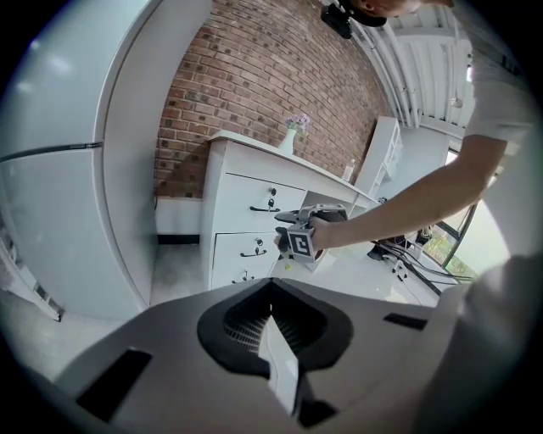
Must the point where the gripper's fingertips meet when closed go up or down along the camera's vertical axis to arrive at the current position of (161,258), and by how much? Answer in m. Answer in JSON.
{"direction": "down", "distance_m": 0.209}

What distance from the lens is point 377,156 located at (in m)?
1.27

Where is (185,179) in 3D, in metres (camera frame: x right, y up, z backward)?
(-0.527, 0.233, -0.686)

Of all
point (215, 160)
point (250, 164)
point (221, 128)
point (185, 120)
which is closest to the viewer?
point (250, 164)

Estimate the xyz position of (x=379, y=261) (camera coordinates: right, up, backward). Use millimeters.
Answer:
(1733, -712, -1624)

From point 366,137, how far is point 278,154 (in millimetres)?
1852

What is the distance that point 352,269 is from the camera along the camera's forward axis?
1.24 m

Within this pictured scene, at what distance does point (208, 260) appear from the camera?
0.43 metres

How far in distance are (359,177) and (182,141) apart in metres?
1.92

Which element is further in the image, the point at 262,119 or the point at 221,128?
the point at 262,119

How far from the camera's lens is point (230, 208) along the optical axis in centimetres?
35.7

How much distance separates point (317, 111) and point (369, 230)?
1.16 meters

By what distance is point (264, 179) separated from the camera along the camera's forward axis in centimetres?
36.4

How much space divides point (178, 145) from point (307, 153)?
0.97 metres

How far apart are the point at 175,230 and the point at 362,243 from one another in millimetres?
2021

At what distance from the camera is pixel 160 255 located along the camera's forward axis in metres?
0.66

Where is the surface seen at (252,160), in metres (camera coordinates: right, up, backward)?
(-0.049, 0.148, -0.318)

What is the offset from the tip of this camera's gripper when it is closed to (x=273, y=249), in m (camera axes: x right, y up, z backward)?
(0.003, -0.091, -0.444)

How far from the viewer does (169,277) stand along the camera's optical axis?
0.57 m

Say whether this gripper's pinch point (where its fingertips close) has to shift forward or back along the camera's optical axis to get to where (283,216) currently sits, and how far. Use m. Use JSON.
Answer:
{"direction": "forward", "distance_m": 0.237}

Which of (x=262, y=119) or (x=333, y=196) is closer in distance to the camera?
(x=333, y=196)

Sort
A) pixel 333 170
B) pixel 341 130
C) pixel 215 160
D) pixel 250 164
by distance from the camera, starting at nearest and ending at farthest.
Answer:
1. pixel 250 164
2. pixel 215 160
3. pixel 341 130
4. pixel 333 170

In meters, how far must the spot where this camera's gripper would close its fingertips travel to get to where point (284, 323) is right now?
0.04

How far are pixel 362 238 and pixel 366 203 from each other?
0.92 m

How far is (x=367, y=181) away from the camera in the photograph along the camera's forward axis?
55.25 inches

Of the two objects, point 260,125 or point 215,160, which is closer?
point 215,160

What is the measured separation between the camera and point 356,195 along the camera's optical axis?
74.2 centimetres
